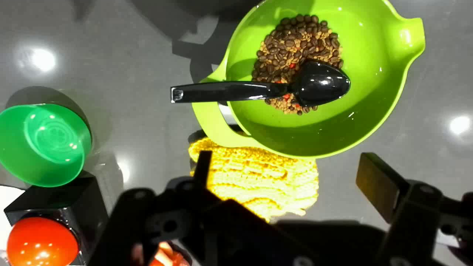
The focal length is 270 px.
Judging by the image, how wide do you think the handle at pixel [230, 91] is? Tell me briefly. 1.9 centimetres
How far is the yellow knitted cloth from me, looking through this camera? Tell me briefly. About 36.6 centimetres.
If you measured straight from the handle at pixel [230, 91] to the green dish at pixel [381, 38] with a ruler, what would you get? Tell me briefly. 19.2 centimetres or so.
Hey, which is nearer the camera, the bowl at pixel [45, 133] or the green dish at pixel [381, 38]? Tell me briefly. The closer one is the green dish.
